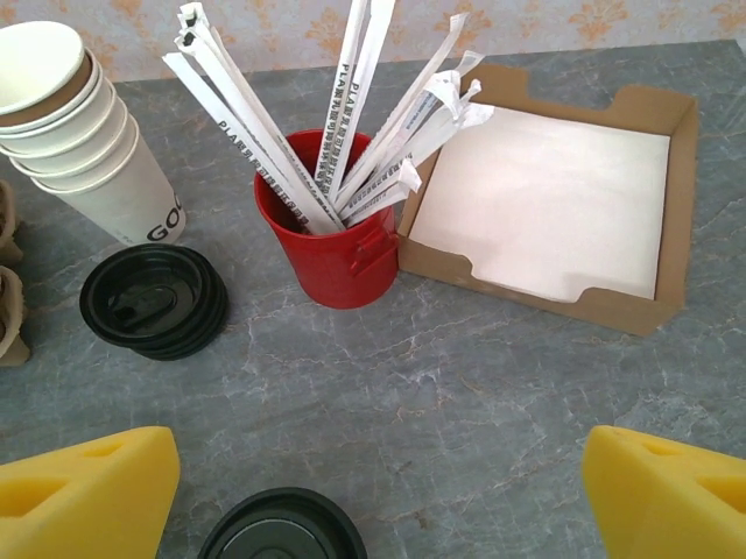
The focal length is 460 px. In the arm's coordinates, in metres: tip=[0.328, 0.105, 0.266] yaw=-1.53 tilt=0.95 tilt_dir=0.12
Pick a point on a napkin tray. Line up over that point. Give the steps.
Napkin tray: pixel (670, 210)
Where the gripper would land: (418, 498)
Offset right in the picture: about 0.219 m
Offset up in the picture: about 0.213 m
Picture right, in the arm's axes = (cos(yaw), sin(yaw)) = (cos(-1.53), sin(-1.53)) = (0.041, -0.999)
Picture up, in the arm's axes = (-sin(yaw), cos(yaw)) = (0.999, 0.041)
Move = offset right * picture right + offset up * picture up = 0.219 * (0.041, -0.999) + 0.213 * (0.999, 0.041) = (0.222, -0.210) m
Goal = tip + move = (0.328, 0.105) + (0.222, -0.210) = (0.550, -0.105) m
Length of the move = sqrt(0.222^2 + (-0.210)^2) = 0.306 m
Lined up already (within 0.02 m)? 0.306 >= 0.02, so no
